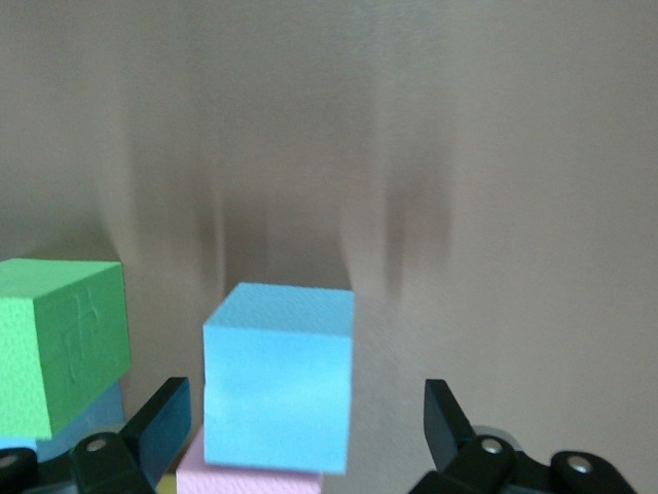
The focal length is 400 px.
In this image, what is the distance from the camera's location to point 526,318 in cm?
20.8

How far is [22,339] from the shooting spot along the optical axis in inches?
6.06

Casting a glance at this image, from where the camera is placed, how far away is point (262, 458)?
154 millimetres

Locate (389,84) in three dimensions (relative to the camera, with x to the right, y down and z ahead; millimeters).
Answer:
(27, -79, 188)

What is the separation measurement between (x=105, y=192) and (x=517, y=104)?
209 millimetres

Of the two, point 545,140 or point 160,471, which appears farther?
point 545,140

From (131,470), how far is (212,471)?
3.21 inches

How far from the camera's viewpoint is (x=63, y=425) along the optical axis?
0.169 metres

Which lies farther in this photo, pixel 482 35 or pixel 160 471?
pixel 482 35

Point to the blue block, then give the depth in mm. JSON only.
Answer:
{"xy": [280, 376], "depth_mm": 148}

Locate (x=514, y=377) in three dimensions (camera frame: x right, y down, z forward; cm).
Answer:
(9.9, 6.8, 21.5)

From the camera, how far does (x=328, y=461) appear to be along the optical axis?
15.4 centimetres

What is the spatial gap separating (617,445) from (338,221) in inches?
7.88

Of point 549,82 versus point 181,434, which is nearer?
point 181,434

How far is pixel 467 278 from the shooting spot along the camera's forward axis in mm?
205

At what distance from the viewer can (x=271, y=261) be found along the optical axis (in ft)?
0.677

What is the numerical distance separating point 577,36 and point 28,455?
10.02 inches

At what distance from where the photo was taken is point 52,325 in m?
0.163
